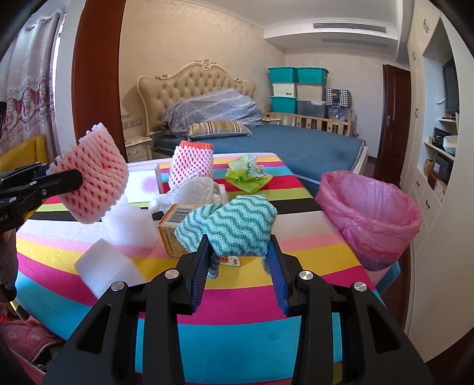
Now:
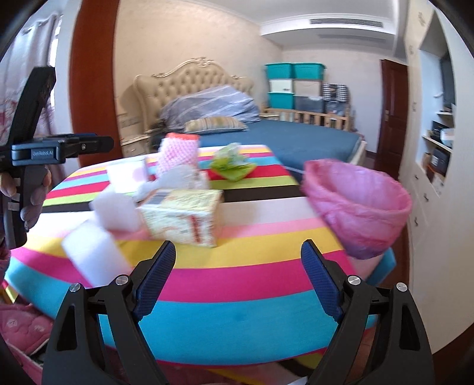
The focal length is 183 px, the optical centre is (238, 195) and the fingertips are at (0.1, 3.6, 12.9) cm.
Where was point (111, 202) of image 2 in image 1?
[127, 217]
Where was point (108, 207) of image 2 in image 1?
[123, 223]
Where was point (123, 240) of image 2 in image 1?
[140, 257]
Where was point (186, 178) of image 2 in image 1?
[205, 192]
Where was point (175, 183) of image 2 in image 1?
[195, 198]
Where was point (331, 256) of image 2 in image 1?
[353, 272]
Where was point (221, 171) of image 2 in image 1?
[237, 183]
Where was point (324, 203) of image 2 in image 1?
[342, 219]
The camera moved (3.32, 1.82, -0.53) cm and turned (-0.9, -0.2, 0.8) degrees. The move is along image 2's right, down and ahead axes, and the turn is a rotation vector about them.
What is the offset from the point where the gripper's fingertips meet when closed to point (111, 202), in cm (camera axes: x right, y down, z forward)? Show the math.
In image 1: (127, 217)
Lens distortion: too large to triangulate
Depth ≈ 22.0 cm
Right of the camera ≈ -18.5 cm
Down from the camera ≈ 0.9 cm
Offset = (right, down, depth) - fingertips = (-18.5, 0.9, 22.0) - (0.1, 3.6, 12.9) = (-18.6, -2.7, 9.1) cm
If I closed now, would that point be between the fingertips? no
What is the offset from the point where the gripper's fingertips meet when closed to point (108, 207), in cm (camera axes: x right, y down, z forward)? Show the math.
In image 1: (123, 223)
Lens distortion: too large to triangulate
Depth ≈ 22.0 cm
Right of the camera ≈ -19.2 cm
Down from the camera ≈ 1.8 cm
Offset = (right, down, depth) - fingertips = (-19.2, 1.8, 22.0) - (0.1, 3.6, 12.9) = (-19.3, -1.8, 9.1) cm
If I closed now, would that point be between the fingertips? no
